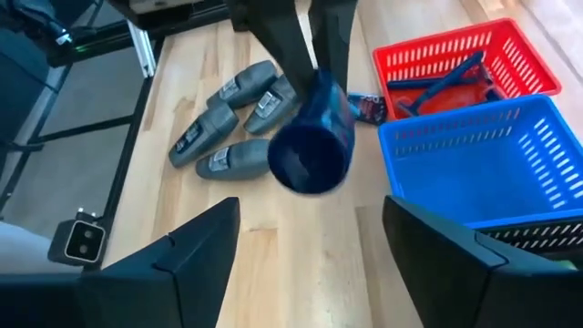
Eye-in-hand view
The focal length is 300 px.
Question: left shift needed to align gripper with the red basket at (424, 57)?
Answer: No

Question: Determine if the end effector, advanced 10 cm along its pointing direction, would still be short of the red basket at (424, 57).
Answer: Yes

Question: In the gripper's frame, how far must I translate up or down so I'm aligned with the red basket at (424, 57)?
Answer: Up by 5.0 cm

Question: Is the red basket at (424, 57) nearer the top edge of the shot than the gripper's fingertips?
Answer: Yes

